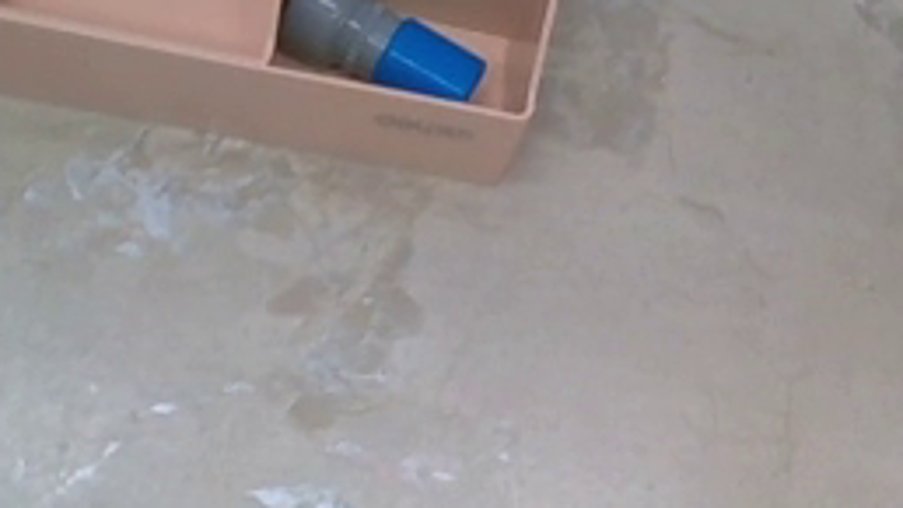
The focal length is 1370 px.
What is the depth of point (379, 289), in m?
0.440
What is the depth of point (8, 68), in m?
0.409
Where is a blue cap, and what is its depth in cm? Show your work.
Pixel: (428, 64)
Edges: (387, 46), (474, 90)
Size in pixels = √((474 − 387)² + (90 − 46)²) = 97 px
Physical size ≈ 3.2 cm
Distance from the camera = focal length × physical size / size in pixels = 1370 × 3.2 / 97 = 45.2 cm
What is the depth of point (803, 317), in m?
0.489
